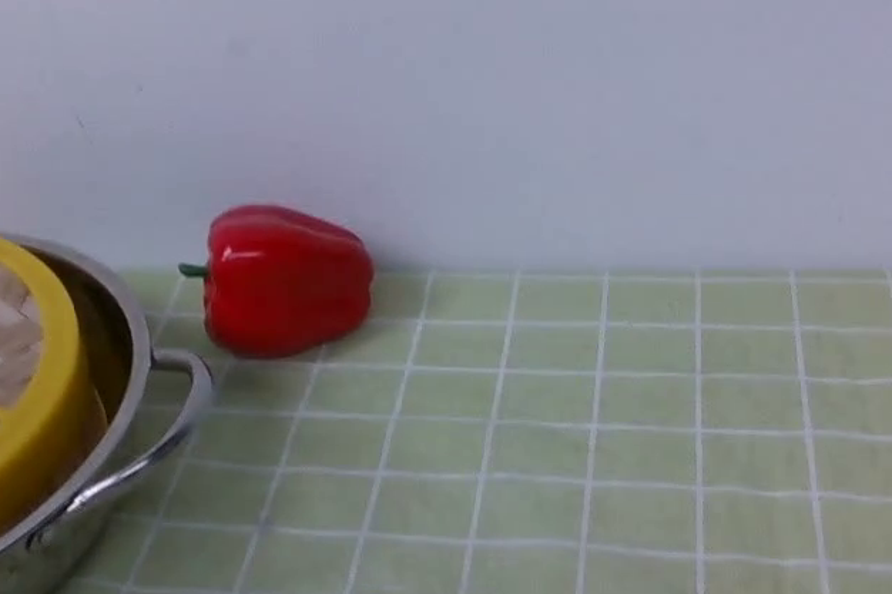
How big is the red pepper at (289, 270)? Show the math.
Real size ≈ 8.9 cm
Endpoints: (204, 307), (360, 240)
Size in pixels = √((360 − 204)² + (307 − 240)²) = 170 px
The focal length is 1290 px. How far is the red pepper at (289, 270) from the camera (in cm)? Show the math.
Depth = focal length × real size / size in pixels = 1290 × 8.9 / 170 = 67.5 cm
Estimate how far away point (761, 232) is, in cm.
68.1
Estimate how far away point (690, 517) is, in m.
0.558
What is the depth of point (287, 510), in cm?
58.9
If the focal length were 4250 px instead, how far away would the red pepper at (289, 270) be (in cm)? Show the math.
Depth = focal length × real size / size in pixels = 4250 × 8.9 / 170 = 222.5 cm
